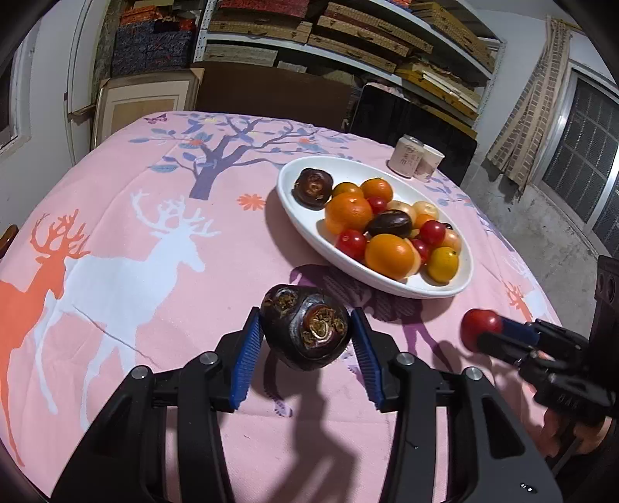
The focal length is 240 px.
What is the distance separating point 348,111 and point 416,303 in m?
1.317

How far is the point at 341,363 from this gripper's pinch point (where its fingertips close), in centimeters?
5.3

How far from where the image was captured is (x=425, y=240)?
0.744ft

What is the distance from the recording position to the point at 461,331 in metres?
0.153

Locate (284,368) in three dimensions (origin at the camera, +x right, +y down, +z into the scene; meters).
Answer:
(-0.014, 0.073, 0.140)

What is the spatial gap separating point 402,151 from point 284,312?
19.34 inches

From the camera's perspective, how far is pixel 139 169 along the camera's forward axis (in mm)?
242

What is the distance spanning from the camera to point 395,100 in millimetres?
1066

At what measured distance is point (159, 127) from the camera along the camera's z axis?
36.7 centimetres

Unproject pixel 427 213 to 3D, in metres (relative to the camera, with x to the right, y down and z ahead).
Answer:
(0.166, -0.057, 0.292)

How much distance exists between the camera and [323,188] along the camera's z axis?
253 mm

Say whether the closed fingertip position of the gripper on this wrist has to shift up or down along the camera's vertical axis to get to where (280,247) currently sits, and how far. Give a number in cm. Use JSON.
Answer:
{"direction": "up", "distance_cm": 4.2}

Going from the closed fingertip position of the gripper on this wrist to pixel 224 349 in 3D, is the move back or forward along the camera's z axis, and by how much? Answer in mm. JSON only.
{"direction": "back", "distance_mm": 46}

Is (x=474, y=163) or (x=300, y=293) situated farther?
(x=474, y=163)

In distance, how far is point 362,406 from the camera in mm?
132

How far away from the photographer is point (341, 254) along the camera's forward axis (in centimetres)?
17.3

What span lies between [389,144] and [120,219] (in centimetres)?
142.2

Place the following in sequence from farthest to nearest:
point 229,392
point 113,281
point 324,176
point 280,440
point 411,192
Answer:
point 411,192, point 324,176, point 113,281, point 280,440, point 229,392

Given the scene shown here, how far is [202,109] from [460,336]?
137.3 centimetres

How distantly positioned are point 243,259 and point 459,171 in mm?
1854

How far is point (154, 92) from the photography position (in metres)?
0.832

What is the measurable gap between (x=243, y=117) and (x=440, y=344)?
58.5 cm

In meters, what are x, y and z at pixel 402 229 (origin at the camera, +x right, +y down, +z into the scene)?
(0.082, -0.022, 0.191)

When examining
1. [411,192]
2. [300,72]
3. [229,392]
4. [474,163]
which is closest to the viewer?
[229,392]

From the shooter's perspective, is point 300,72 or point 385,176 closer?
point 385,176

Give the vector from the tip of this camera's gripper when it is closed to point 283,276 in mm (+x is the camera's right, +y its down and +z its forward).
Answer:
(-18, -17, 65)

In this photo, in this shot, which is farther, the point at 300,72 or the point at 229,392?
the point at 300,72
